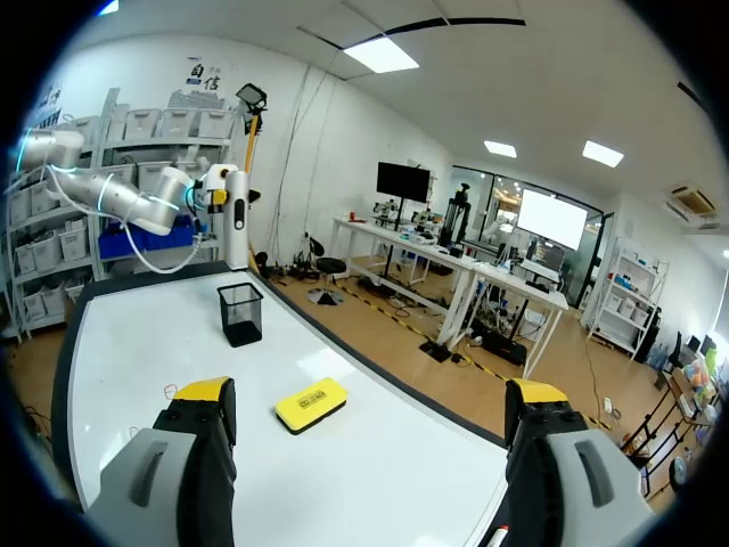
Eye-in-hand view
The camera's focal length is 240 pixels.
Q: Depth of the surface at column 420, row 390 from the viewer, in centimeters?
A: 142.7 cm.
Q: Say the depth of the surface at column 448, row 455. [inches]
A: 10.5 in.
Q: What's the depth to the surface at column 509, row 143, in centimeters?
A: 325.5 cm.
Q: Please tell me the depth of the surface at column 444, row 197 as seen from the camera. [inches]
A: 218.3 in.
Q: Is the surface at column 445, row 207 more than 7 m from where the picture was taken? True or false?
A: False.
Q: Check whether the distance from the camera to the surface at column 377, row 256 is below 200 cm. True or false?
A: False.
